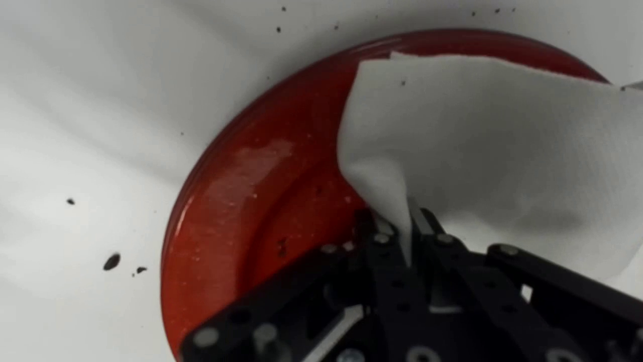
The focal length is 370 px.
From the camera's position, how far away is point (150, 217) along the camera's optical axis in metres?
0.189

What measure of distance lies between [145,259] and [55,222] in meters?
0.046

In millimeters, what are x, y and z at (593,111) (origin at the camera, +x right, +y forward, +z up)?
(101, 138, 26)

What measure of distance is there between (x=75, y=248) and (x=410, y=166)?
0.173 m

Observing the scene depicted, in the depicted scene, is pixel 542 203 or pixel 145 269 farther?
pixel 145 269

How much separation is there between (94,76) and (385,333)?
6.18 inches

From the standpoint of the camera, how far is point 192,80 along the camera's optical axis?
16.4 cm

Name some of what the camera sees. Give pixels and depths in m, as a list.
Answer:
- tea towel (477, 131): 0.153 m
- plate (216, 236): 0.164 m

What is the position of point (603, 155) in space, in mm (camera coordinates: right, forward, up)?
(109, 143, 10)

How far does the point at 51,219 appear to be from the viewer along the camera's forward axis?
0.182m

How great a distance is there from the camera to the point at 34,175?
172 millimetres

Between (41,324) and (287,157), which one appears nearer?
(287,157)

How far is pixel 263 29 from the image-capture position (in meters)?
0.159

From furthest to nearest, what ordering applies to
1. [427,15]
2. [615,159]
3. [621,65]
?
[621,65]
[427,15]
[615,159]

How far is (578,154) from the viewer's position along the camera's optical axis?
0.145 meters

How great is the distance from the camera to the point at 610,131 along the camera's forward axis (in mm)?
139

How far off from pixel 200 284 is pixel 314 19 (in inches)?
5.15

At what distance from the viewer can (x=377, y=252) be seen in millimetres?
122
